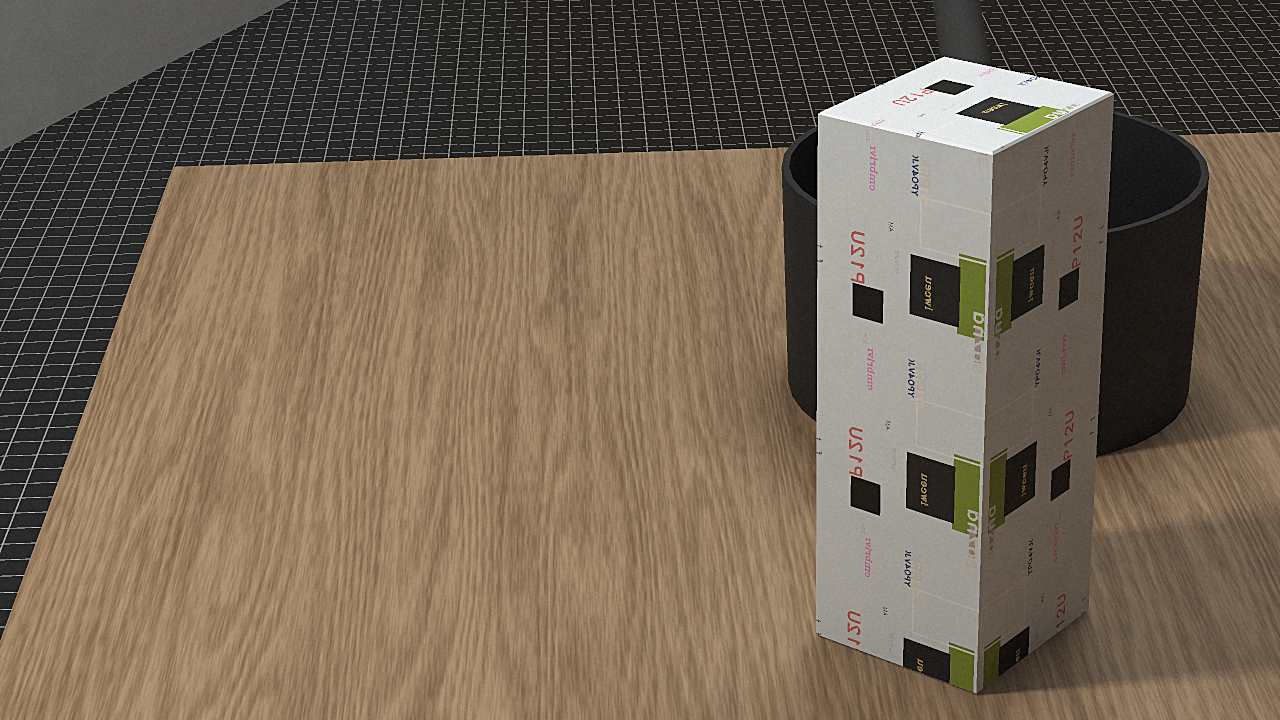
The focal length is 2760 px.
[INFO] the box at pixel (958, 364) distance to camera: 88 centimetres
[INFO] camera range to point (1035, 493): 91 centimetres
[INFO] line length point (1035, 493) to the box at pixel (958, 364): 7 centimetres
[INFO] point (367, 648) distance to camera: 95 centimetres
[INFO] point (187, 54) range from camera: 437 centimetres
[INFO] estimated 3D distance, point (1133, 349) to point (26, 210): 288 centimetres
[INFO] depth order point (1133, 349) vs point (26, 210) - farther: Point (26, 210)
